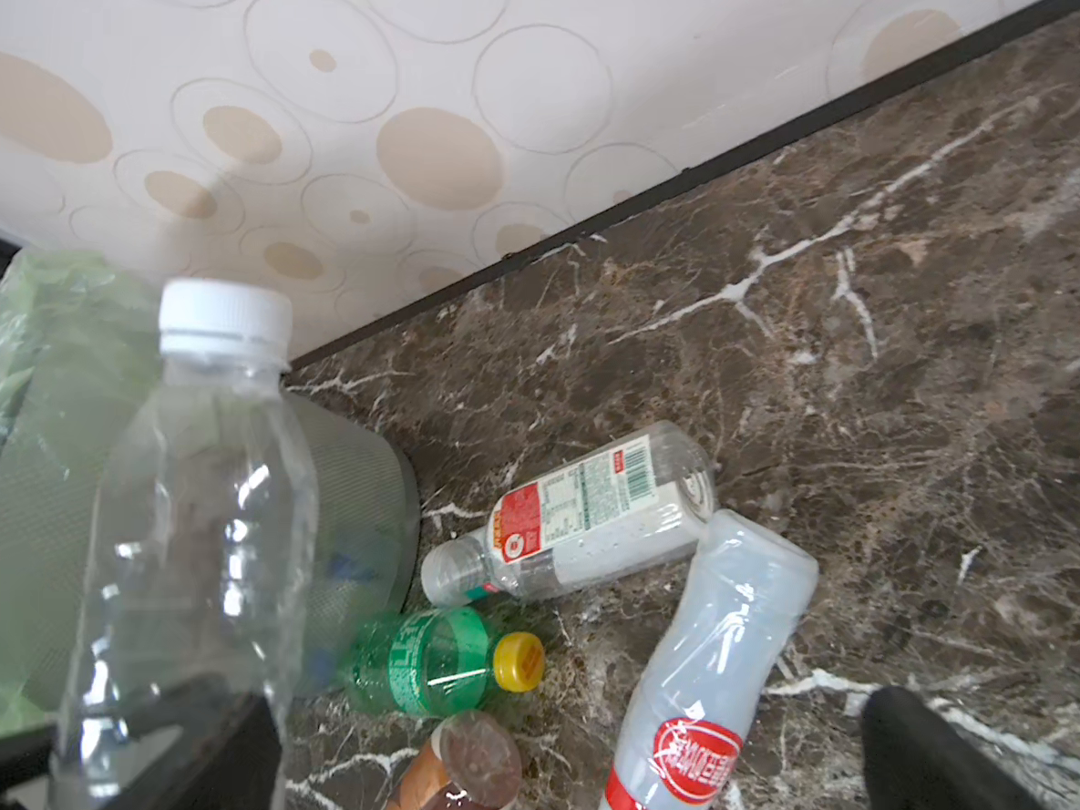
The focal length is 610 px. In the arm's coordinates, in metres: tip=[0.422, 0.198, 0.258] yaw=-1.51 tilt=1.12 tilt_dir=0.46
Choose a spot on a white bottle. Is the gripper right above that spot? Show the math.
White bottle: at (755, 574)
Going straight down, the gripper lands at: (921, 742)
Error right in the picture ≈ -0.040 m
Error up in the picture ≈ 0.061 m
Picture right, in the arm's axes = (cos(yaw), sin(yaw)) = (cos(-1.51), sin(-1.51)) = (0.061, -0.998)
Picture up, in the arm's axes = (-sin(yaw), cos(yaw)) = (0.998, 0.061)
Move = error right * picture right + error up * picture up = -0.040 * (0.061, -0.998) + 0.061 * (0.998, 0.061) = (0.058, 0.044) m
Goal = tip + move = (0.422, 0.198) + (0.058, 0.044) = (0.480, 0.242) m
Length of the move = sqrt(0.058^2 + 0.044^2) = 0.073 m
Lined up (within 0.02 m)? 0.073 >= 0.02, so no
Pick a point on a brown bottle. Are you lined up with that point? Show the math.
Brown bottle: at (457, 791)
Going straight down, the gripper lands at: (921, 742)
Error right in the picture ≈ -0.217 m
Error up in the picture ≈ -0.022 m
Picture right, in the arm's axes = (cos(yaw), sin(yaw)) = (cos(-1.51), sin(-1.51)) = (0.061, -0.998)
Picture up, in the arm's axes = (-sin(yaw), cos(yaw)) = (0.998, 0.061)
Move = error right * picture right + error up * picture up = -0.217 * (0.061, -0.998) + (-0.022) * (0.998, 0.061) = (-0.035, 0.215) m
Goal = tip + move = (0.422, 0.198) + (-0.035, 0.215) = (0.387, 0.413) m
Length of the move = sqrt((-0.035)^2 + 0.215^2) = 0.218 m
Lined up (within 0.02 m)? 0.218 >= 0.02, so no
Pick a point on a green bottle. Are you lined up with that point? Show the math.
Green bottle: at (426, 661)
Going straight down, the gripper lands at: (921, 742)
Error right in the picture ≈ -0.252 m
Error up in the picture ≈ 0.038 m
Picture right, in the arm's axes = (cos(yaw), sin(yaw)) = (cos(-1.51), sin(-1.51)) = (0.061, -0.998)
Picture up, in the arm's axes = (-sin(yaw), cos(yaw)) = (0.998, 0.061)
Move = error right * picture right + error up * picture up = -0.252 * (0.061, -0.998) + 0.038 * (0.998, 0.061) = (0.023, 0.254) m
Goal = tip + move = (0.422, 0.198) + (0.023, 0.254) = (0.445, 0.452) m
Length of the move = sqrt(0.023^2 + 0.254^2) = 0.255 m
Lined up (within 0.02 m)? 0.255 >= 0.02, so no
